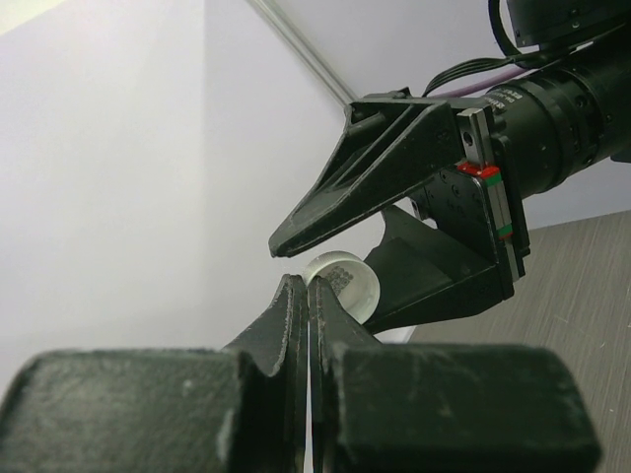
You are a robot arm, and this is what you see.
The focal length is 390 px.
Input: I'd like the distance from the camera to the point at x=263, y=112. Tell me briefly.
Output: The camera is 80.1 centimeters from the point at x=263, y=112.
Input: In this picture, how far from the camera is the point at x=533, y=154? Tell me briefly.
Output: Depth: 17.7 centimeters.
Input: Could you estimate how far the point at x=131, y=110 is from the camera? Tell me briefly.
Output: I'd estimate 67.4 centimeters.
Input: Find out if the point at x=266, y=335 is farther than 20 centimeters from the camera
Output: no
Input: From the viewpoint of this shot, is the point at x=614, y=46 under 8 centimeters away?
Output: no
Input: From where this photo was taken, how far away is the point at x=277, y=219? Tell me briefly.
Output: Its depth is about 78.4 centimeters.
